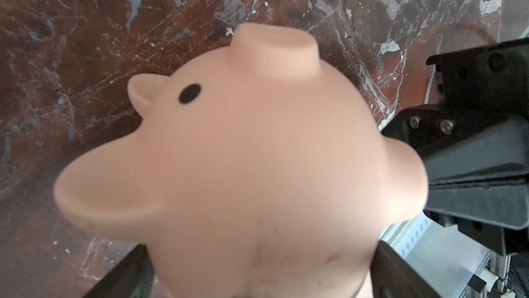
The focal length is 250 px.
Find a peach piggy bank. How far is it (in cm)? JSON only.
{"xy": [259, 182], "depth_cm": 6.4}
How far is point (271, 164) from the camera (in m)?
0.064
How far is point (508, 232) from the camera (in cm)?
13.0
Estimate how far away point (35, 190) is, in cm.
11.4
